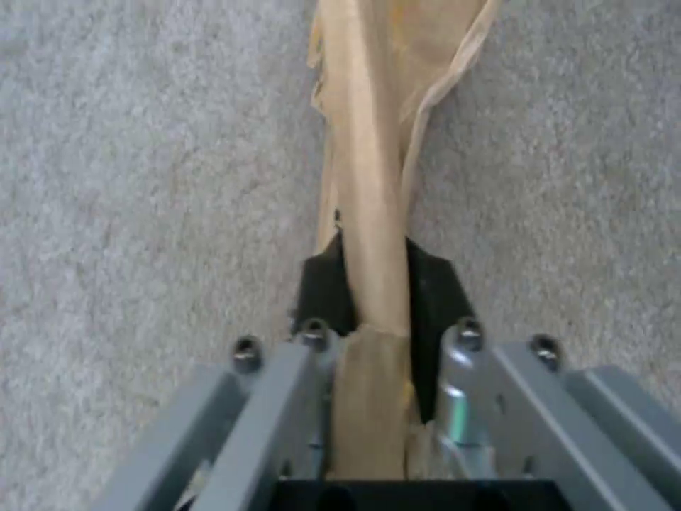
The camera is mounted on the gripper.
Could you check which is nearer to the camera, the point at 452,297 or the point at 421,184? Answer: The point at 452,297
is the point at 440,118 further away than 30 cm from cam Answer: No
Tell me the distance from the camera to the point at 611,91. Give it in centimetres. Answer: 16.0 cm
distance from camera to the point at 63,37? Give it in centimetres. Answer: 17.6 cm
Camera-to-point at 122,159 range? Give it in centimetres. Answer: 17.1 cm
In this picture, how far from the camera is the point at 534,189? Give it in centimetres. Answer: 16.0 cm
